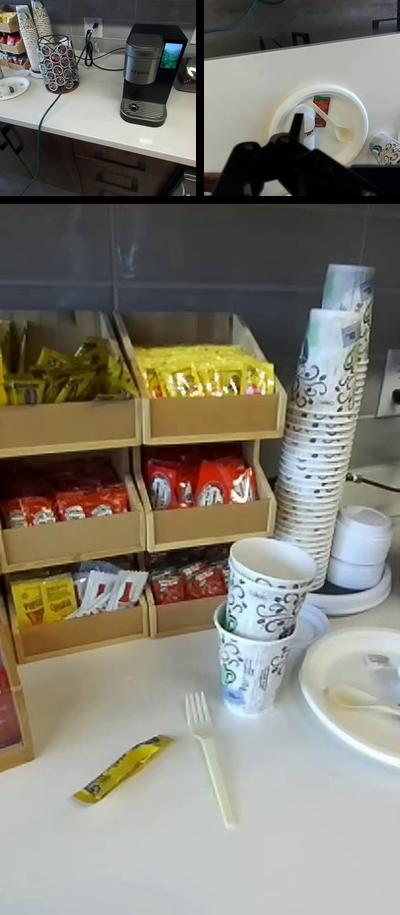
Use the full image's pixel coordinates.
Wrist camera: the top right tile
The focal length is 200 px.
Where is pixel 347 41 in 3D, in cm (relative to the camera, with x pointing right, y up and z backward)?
(9.4, 11.8, -40.8)

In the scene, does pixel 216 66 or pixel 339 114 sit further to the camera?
pixel 339 114

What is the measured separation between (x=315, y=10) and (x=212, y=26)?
1.970 ft

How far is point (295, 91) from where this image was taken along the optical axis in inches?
16.40

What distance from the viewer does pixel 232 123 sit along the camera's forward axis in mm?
413

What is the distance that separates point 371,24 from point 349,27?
161 millimetres

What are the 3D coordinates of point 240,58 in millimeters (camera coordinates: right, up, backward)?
(-112, 72, -379)

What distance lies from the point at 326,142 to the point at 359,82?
16.0cm

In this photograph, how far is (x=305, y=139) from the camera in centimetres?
40.8

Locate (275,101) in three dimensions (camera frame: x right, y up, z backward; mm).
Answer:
(-54, -8, -415)

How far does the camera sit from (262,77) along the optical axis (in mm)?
396

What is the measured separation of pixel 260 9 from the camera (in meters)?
1.170

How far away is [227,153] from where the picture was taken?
1.419ft

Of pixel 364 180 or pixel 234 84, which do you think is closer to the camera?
pixel 364 180

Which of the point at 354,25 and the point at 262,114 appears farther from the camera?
the point at 354,25

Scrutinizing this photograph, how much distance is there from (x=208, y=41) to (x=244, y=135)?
933 mm

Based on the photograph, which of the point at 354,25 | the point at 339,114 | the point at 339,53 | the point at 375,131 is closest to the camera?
the point at 339,53

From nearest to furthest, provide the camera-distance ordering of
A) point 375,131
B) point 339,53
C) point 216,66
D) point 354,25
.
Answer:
point 216,66
point 339,53
point 375,131
point 354,25

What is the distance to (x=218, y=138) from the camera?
1.371 feet

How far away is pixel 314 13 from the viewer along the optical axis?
123.4 centimetres

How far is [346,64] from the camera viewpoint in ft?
1.378

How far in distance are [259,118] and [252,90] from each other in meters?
0.061

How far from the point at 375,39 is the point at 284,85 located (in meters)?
0.216
